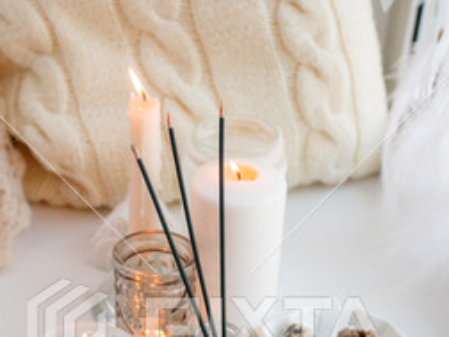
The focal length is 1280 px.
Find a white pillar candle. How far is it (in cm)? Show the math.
Location: (241, 229)
Endpoints: (234, 161), (237, 318)
Apparent span = √((237 - 234)² + (318 - 161)²) = 157 px
Real span ≈ 11.9 cm
Depth = focal length · real span / apparent span = 1280 · 11.9 / 157 = 97.0 cm
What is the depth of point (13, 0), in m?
1.07
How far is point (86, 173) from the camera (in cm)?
114.1
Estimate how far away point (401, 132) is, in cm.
115.7
